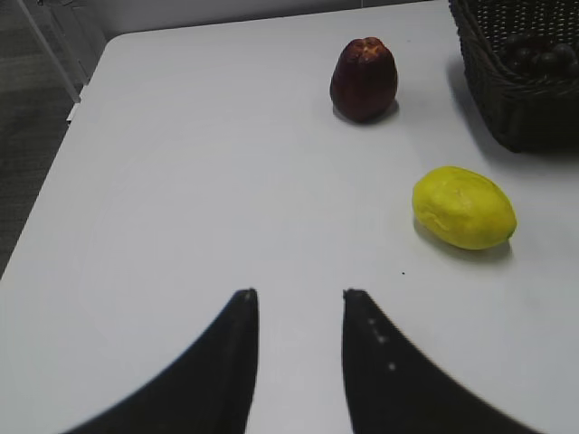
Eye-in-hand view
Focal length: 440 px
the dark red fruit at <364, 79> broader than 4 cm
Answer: yep
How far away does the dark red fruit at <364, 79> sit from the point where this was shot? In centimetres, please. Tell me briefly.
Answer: Estimated at 43.4 cm.
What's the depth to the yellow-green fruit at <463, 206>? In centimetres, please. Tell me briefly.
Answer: 33.2 cm.
